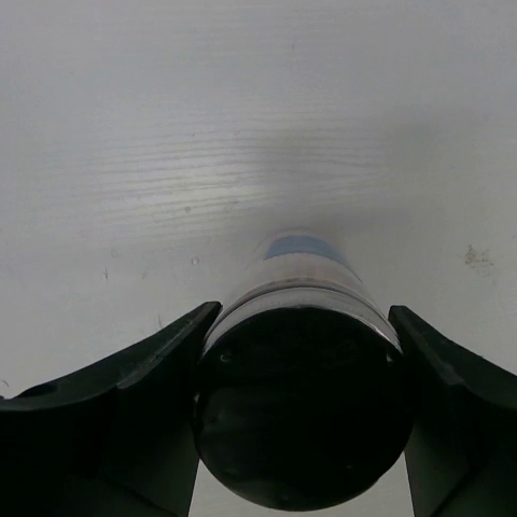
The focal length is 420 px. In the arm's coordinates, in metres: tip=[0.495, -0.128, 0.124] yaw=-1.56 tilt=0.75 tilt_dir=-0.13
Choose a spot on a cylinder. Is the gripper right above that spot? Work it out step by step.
Cylinder: at (303, 419)
Spot straight below the gripper: (306, 314)
Error right in the image: about -0.005 m
Error up in the image: about -0.011 m
Image right, in the arm's axes = (cos(yaw), sin(yaw)) = (cos(-1.56), sin(-1.56)) = (0.011, -1.000)
Image up, in the arm's axes = (-sin(yaw), cos(yaw)) = (1.000, 0.011)
Move = error right * image right + error up * image up = -0.005 * (0.011, -1.000) + (-0.011) * (1.000, 0.011) = (-0.011, 0.005) m
Goal = tip + move = (0.495, -0.128) + (-0.011, 0.005) = (0.484, -0.123) m
Length of the move = sqrt((-0.011)^2 + 0.005^2) = 0.012 m
Lined up (within 0.02 m)? 0.012 < 0.02, so yes
